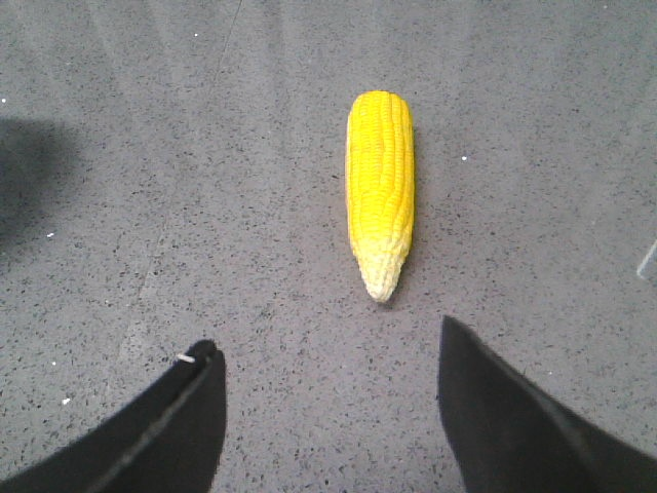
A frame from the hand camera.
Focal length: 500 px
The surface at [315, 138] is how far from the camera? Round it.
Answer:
That's 17 in.
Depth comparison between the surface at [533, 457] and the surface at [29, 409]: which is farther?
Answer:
The farther one is the surface at [29, 409].
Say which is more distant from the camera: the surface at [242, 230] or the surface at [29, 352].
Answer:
The surface at [242, 230].
